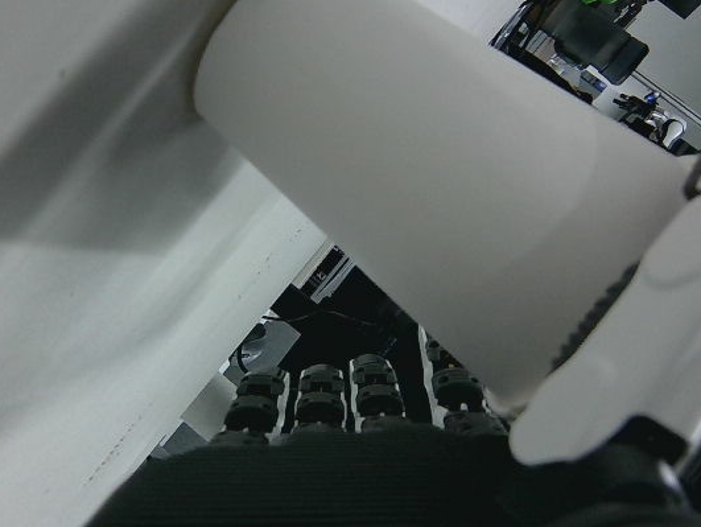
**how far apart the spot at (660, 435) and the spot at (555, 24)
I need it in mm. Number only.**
1072

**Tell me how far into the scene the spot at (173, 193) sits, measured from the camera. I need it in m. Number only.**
0.185

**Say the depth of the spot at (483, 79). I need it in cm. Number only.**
11.2

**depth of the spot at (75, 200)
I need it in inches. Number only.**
5.5

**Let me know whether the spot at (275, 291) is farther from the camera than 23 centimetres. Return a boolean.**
True

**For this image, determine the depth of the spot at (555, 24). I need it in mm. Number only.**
1020

